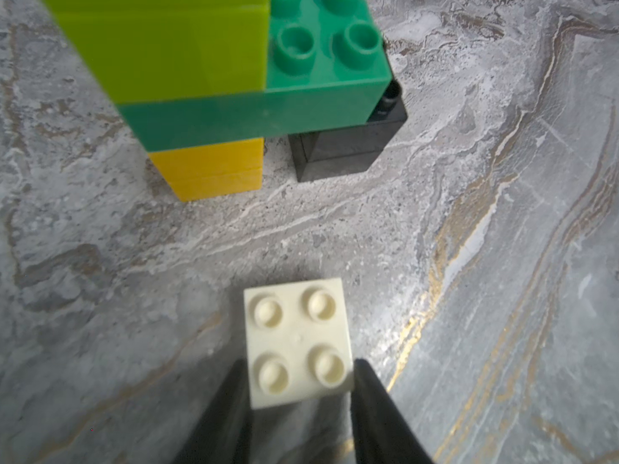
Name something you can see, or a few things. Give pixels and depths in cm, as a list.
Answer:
- square brick [297, 341]: 8.7 cm
- giraffe [189, 51]: 4.6 cm
- table [34, 284]: 9.3 cm

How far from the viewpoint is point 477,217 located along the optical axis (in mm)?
134

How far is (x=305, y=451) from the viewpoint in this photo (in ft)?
0.323

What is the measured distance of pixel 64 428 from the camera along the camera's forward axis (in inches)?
3.41

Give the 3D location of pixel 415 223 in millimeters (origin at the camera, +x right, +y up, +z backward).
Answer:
(47, 4, -126)

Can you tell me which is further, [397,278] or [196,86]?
[397,278]

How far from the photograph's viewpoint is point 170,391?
0.309 ft

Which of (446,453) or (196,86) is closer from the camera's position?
(196,86)

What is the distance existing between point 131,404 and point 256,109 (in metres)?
0.093

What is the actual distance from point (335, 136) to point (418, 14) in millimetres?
121

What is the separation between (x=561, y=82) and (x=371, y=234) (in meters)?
0.156

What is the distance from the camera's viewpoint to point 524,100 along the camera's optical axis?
15.8 cm

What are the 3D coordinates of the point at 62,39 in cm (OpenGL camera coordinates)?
(-10.2, 7.4, -11.1)

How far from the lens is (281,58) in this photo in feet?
0.200

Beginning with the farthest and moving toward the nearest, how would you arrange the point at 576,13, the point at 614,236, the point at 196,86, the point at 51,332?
1. the point at 576,13
2. the point at 614,236
3. the point at 51,332
4. the point at 196,86

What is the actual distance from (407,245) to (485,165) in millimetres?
62

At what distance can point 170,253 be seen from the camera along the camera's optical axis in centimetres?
10.3

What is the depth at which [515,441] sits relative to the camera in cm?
11.5
